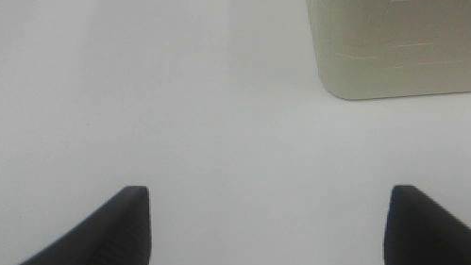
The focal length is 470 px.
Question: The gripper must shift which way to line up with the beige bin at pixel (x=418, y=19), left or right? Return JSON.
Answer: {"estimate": "right"}

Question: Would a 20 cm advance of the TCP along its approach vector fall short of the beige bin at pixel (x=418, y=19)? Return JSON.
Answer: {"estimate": true}

